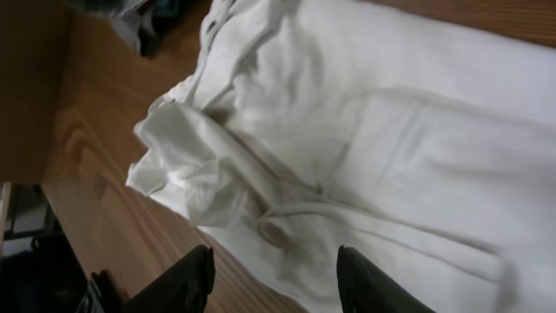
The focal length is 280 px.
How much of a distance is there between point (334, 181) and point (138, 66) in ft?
1.076

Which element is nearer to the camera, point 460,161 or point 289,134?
point 460,161

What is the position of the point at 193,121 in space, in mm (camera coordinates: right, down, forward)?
(-75, -31, 257)

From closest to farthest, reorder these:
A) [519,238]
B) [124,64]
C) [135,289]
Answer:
[519,238], [135,289], [124,64]

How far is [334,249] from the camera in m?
0.194

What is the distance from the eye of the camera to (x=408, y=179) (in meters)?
0.172

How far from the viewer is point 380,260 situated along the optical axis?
0.177 meters

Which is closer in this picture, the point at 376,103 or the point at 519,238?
the point at 519,238

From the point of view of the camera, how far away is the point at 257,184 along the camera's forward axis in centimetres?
22.0

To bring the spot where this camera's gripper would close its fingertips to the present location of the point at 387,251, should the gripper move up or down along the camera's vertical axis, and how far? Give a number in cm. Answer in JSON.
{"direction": "down", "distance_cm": 2.5}

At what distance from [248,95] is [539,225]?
208 millimetres

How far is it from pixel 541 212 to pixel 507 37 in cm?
9.0

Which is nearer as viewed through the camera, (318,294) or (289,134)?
(318,294)

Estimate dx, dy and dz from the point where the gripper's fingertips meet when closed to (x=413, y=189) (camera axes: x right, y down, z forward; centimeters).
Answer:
(8.3, -1.5, 7.5)

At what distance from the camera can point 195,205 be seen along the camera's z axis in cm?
22.7

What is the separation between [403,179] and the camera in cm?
17.3

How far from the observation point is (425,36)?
0.559 feet

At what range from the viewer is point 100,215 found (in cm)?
43.6

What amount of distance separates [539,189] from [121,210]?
0.436m

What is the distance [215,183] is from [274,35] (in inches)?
5.02

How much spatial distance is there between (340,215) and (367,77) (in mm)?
95

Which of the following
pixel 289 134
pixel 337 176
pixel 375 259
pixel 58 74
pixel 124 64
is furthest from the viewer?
pixel 58 74

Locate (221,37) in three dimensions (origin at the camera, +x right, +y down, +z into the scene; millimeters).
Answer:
(-47, -102, 245)

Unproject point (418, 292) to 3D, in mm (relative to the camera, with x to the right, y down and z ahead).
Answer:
(84, 81, 164)

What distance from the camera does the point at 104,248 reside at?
1.383 feet

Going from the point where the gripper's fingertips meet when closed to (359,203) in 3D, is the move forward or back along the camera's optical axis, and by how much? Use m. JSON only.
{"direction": "forward", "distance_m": 0.095}

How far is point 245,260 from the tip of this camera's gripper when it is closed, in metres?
0.136
